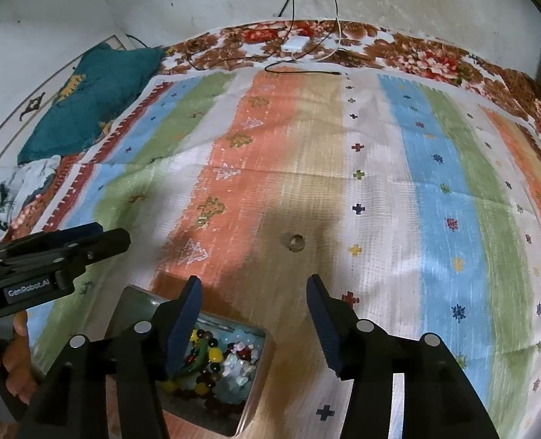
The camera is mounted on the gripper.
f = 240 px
- In three-dimensional space, how far apart are the spot at (220, 299) and the spot at (250, 289)? No need to be exact. Reply in plain English.
- My estimate is 3 cm.
- the depth at the spot at (105, 212)? No need to be exact. Reply in plain English.
- Depth: 33 cm.
- Give me the depth of the spot at (243, 101). No need to be exact. Reply in plain English.
- It's 46 cm away.
- I wonder if the spot at (220, 299) is further away from the camera than the spot at (174, 62). Answer yes or no.
- no
- Depth comparison between the spot at (295, 371) and the spot at (250, 289): which is farther? Reply in plain English.
- I think the spot at (250, 289).
- Could you work out the distance between the spot at (105, 212) and the spot at (243, 101)? No need to be exact. Reply in plain English.
- Just about 35 cm.
